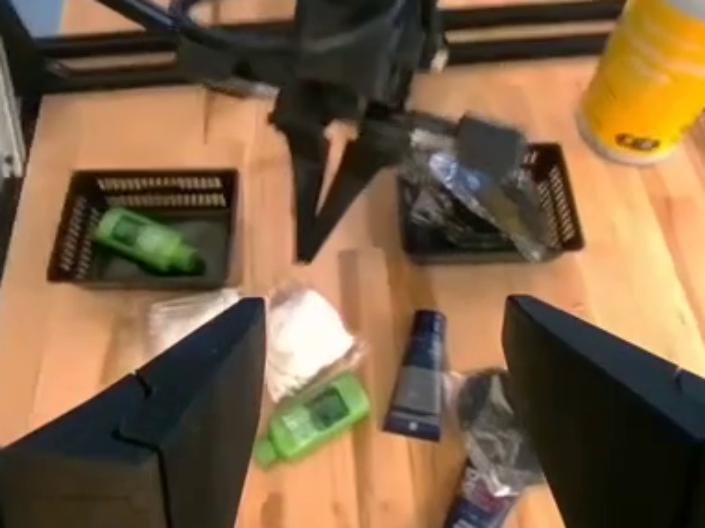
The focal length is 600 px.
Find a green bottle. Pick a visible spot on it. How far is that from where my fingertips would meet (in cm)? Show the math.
Where the fingertips would meet: pixel (396, 316), depth ~ 10.9 cm
Green bottle: pixel (309, 423), depth ~ 46.4 cm
Forward = object depth - fingertip depth = 46.4 - 10.9 = 35.5 cm
Right of the fingertips ~ -3.3 cm
Down from the fingertips ~ 14.4 cm
Straight-line distance = sqrt(forward**2 + right**2 + down**2) = sqrt(35.5**2 + (-3.3)**2 + 14.4**2) = 38.5 cm
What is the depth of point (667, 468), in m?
0.063
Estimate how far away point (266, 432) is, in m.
0.473
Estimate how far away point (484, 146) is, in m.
0.291
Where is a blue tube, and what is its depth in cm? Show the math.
Position in the image: (414, 407)
Opposite edges: (412, 435), (418, 310)
Span in pixels = sqrt((418 - 412)**2 + (435 - 310)**2) = 125 px
True span ~ 10.0 cm
Distance from the camera = focal length * true span / span in pixels = 600 * 10.0 / 125 = 48.0 cm
